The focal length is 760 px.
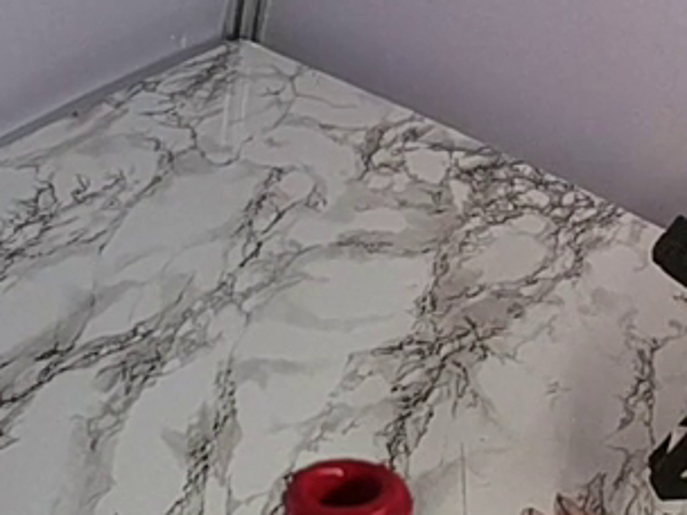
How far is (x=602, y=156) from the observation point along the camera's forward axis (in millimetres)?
698

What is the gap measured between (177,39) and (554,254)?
16.96 inches

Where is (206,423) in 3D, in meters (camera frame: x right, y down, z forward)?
(-0.073, 0.089, 0.398)

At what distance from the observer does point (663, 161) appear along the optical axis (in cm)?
66.8

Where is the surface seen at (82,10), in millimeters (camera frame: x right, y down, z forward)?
(-226, -212, 609)

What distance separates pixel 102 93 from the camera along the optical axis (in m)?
0.645

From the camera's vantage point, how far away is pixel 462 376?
18.11 inches

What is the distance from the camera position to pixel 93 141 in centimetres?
58.2

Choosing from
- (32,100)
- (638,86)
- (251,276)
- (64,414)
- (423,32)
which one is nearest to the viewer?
(64,414)

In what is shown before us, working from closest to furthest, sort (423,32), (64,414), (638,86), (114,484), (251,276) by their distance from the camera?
(114,484) → (64,414) → (251,276) → (638,86) → (423,32)

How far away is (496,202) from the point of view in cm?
61.6

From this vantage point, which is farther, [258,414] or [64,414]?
[258,414]

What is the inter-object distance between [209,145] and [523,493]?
0.367 metres

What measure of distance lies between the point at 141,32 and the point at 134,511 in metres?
0.491

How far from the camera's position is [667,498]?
347mm

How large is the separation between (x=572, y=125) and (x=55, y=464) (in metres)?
0.549

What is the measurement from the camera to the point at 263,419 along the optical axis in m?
0.408

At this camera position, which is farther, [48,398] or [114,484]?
[48,398]

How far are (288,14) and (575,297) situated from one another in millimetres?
453

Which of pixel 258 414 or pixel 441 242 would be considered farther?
pixel 441 242

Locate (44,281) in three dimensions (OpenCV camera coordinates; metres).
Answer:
(-0.188, 0.016, 0.455)

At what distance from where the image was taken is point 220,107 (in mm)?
656

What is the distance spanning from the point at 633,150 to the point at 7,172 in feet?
1.790
